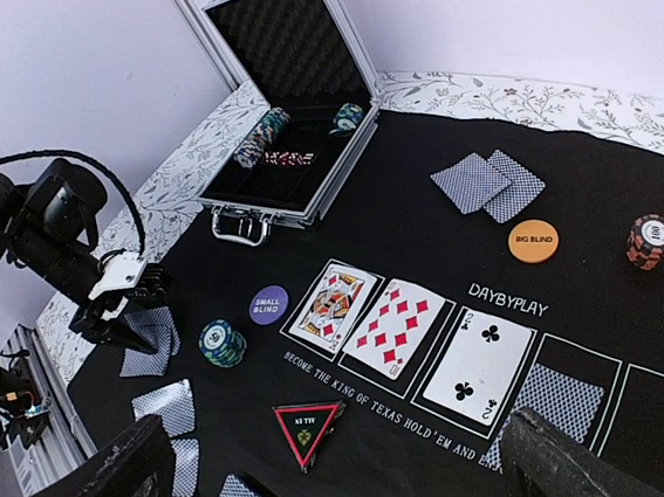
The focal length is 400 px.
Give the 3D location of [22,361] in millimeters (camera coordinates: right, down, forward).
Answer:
(-539, 203, 533)

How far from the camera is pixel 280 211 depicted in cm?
45.6

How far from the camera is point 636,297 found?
0.265m

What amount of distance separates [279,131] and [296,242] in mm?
219

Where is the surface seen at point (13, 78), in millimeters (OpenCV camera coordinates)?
(-585, -305, 521)

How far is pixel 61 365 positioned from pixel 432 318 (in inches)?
21.52

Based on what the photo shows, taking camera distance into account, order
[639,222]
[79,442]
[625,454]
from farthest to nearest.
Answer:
1. [79,442]
2. [639,222]
3. [625,454]

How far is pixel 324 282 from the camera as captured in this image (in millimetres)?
406

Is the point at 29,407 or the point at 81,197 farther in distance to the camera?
the point at 29,407

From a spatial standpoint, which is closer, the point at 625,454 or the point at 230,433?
the point at 625,454

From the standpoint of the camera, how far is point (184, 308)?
46.8 centimetres

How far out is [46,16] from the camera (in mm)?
524

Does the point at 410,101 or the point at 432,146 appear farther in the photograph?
the point at 410,101

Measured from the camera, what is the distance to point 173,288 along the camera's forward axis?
499mm

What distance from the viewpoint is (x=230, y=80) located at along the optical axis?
876mm

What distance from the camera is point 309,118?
22.67 inches

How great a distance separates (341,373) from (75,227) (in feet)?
0.947

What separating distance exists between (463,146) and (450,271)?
0.174m

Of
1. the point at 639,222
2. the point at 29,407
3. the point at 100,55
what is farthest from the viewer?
the point at 100,55

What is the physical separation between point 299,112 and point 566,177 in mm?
395

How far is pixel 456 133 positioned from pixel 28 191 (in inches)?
19.38

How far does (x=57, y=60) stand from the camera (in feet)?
1.886

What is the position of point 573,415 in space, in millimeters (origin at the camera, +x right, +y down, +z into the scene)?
(176, 124, 239)
